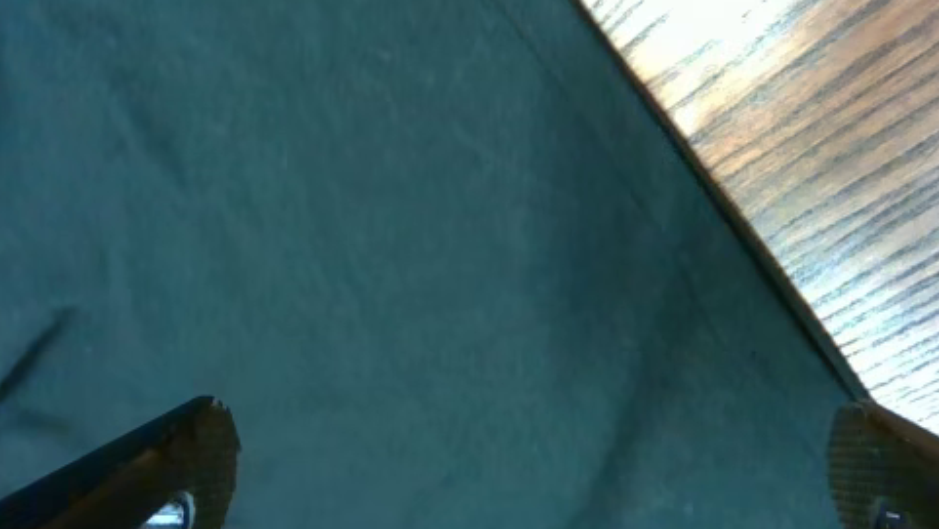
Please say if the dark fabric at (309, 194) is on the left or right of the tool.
Left
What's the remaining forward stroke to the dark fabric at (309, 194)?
0.126 meters
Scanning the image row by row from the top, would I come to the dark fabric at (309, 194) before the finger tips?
Yes
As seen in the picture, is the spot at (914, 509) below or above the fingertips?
Below
